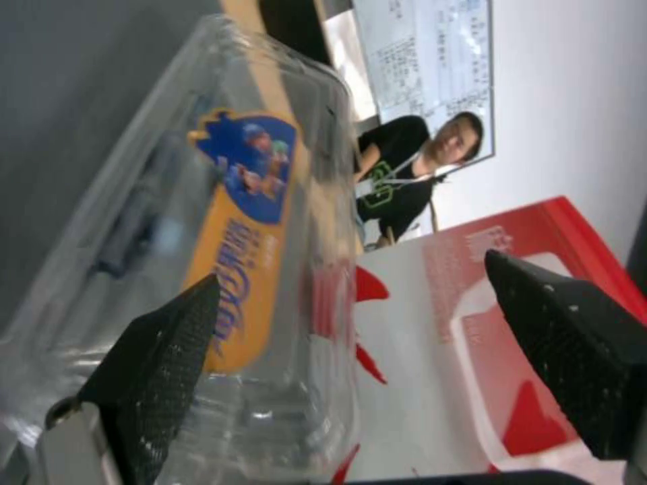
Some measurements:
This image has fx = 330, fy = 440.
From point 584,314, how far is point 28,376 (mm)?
About 172 mm.
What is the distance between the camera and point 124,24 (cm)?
About 19.6 cm.
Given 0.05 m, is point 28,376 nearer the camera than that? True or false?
False.
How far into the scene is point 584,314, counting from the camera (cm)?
About 8.0 cm.
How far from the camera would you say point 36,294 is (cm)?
About 12.3 cm.
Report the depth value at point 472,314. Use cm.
About 27.9 cm.
